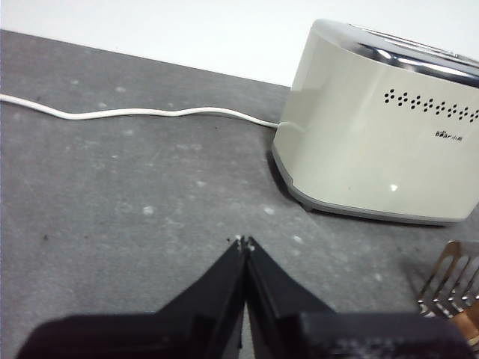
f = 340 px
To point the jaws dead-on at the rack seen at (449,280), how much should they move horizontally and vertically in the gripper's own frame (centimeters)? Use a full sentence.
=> The lateral and vertical move bringing the gripper in line with the rack seen at (449,280) is 20.5 cm right and 14.3 cm down.
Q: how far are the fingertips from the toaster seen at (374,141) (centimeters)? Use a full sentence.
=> The distance from the fingertips to the toaster seen at (374,141) is 23.0 cm.
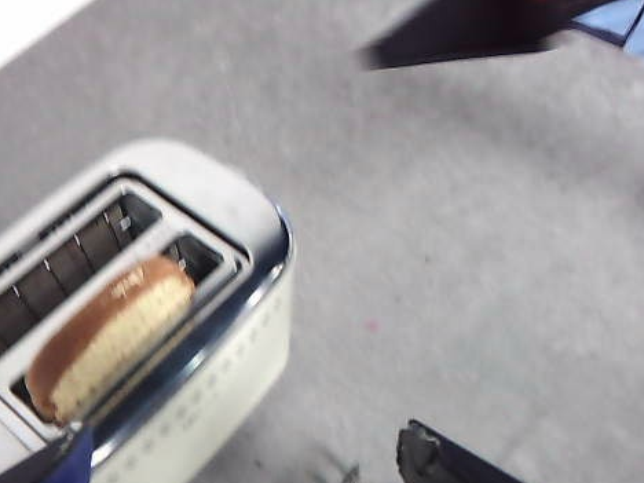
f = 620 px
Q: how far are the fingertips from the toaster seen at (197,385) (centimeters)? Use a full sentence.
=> The distance from the fingertips to the toaster seen at (197,385) is 23.2 cm.
